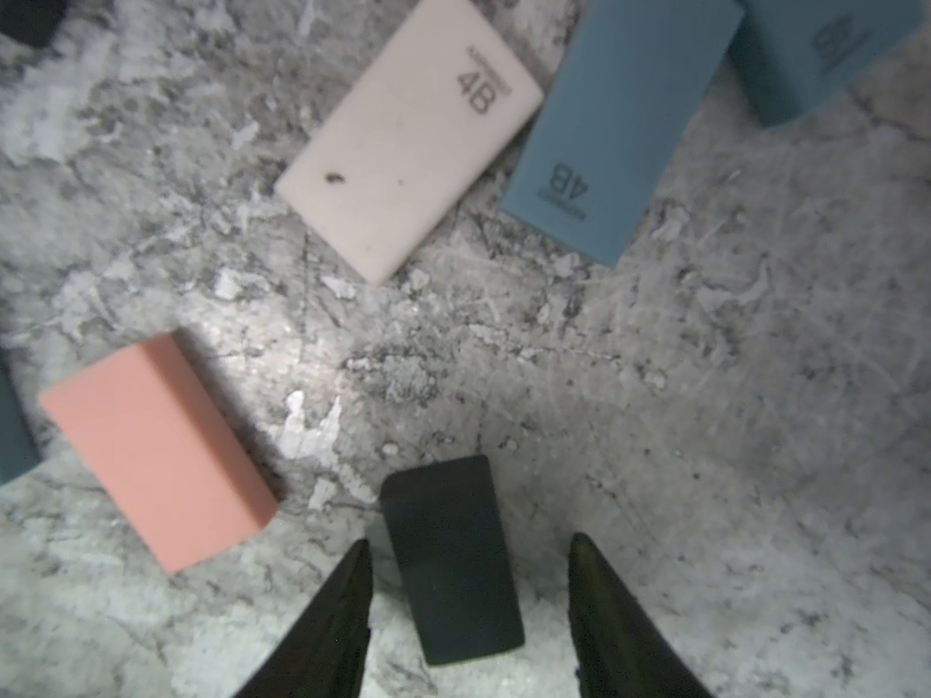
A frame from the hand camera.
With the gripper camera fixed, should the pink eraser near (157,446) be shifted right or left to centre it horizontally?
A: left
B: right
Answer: B: right
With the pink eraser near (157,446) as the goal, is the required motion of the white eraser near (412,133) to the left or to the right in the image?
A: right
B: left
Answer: B: left
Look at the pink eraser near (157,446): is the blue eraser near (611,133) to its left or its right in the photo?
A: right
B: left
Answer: A: right
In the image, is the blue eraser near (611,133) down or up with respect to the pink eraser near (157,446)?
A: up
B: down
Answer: A: up
